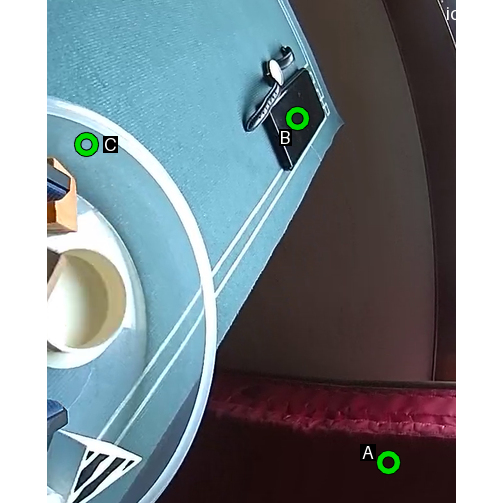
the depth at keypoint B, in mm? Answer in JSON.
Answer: {"result_mm": 434}
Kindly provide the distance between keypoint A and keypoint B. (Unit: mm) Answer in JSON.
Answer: {"result_mm": 421}
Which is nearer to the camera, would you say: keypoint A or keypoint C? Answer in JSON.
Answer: {"result": "keypoint C"}
